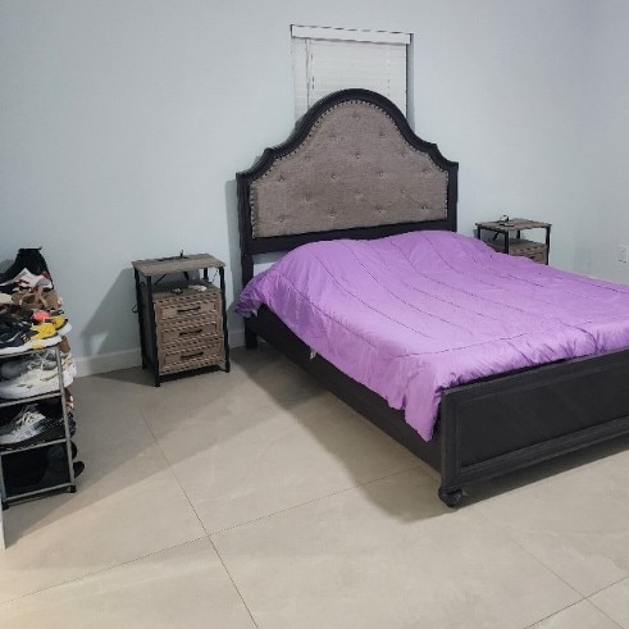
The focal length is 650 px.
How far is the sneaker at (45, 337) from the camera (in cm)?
233.6
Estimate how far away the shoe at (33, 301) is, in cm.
270.1
